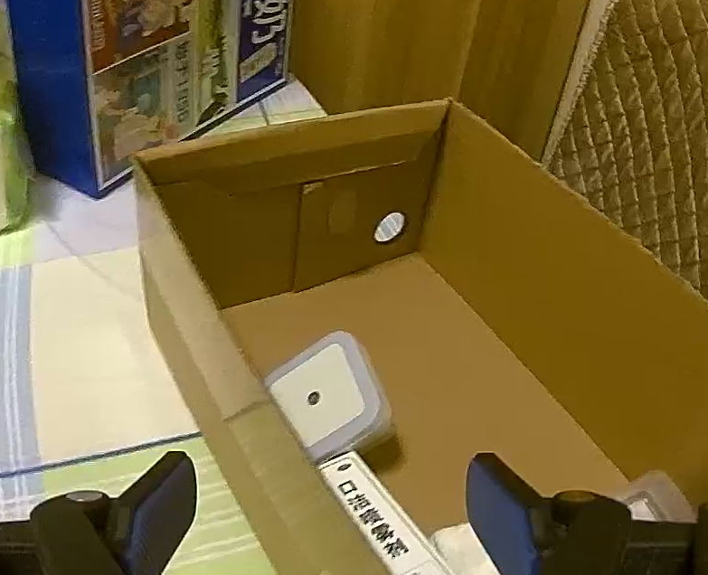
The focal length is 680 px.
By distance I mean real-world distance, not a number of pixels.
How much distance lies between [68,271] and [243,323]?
0.443 ft

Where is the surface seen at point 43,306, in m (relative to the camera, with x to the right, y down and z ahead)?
(-0.207, 0.012, 0.420)

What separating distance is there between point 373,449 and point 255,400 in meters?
0.149

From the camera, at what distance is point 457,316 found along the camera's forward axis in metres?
0.464

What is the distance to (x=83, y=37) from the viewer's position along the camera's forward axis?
42.3 centimetres

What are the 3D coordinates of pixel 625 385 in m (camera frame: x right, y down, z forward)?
(0.155, 0.055, 0.363)

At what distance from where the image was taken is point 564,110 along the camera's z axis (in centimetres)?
97.7

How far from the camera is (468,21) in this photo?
32.05 inches

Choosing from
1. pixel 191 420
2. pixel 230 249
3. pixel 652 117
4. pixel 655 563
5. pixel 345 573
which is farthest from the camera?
pixel 652 117

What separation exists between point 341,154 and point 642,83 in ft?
1.764

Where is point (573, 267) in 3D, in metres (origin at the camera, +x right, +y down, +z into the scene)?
(0.126, -0.012, 0.375)

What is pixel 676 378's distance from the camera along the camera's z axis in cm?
32.7

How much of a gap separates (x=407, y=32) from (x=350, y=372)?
0.570m

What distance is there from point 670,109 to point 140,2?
0.603 m

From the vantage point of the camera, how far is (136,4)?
1.490ft

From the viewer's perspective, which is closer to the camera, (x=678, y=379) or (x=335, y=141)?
(x=678, y=379)

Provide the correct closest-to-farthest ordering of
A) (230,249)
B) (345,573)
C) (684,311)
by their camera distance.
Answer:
(345,573) < (684,311) < (230,249)

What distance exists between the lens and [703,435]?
317 mm

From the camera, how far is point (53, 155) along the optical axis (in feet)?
1.664

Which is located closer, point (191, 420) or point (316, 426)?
point (316, 426)

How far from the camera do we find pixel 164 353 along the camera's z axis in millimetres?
397

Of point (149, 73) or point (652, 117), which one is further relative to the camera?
point (652, 117)

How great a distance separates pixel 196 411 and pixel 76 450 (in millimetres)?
73
